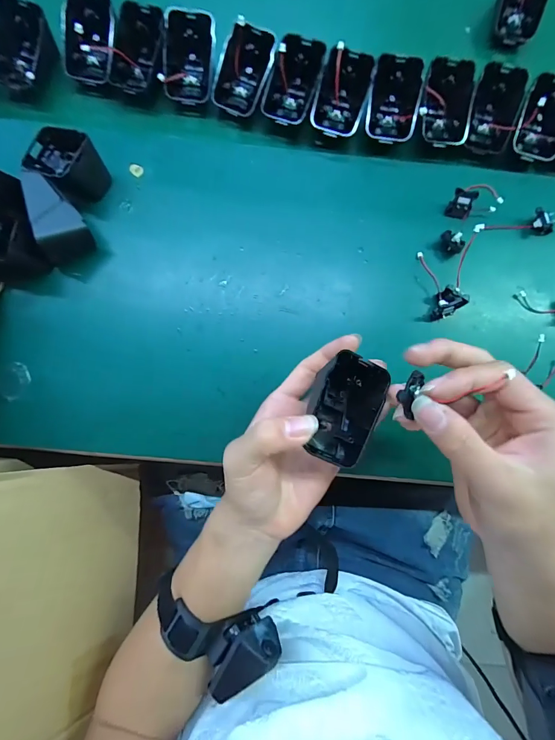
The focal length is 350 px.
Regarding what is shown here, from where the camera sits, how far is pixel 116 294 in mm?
315

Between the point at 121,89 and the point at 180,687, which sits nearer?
the point at 180,687

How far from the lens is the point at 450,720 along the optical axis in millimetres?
257

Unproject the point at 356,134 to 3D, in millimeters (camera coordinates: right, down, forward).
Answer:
(75, -224, 329)

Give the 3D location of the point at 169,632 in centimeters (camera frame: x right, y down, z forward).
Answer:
(-8.1, 19.8, 26.0)

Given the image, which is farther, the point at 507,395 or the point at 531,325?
the point at 531,325

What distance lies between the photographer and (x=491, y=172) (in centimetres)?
35.0

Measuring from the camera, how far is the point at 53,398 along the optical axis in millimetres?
308

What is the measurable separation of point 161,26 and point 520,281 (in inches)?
15.80

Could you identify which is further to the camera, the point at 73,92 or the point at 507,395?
the point at 73,92

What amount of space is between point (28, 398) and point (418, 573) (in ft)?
1.438

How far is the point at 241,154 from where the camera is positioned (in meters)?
0.341

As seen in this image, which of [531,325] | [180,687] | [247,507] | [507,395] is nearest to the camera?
[507,395]

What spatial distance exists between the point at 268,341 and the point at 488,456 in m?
0.187

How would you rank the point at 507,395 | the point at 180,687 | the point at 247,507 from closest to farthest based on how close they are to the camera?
the point at 507,395, the point at 247,507, the point at 180,687

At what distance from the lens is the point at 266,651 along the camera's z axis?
248 millimetres

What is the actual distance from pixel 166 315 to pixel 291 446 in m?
0.180

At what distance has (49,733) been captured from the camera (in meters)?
0.272

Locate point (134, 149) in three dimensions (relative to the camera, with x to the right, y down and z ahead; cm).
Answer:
(-13.7, -21.0, 33.0)

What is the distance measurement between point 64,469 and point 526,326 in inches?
17.26

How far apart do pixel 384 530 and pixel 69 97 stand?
562 millimetres

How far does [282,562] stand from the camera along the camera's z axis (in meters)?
0.381

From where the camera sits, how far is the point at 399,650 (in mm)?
306
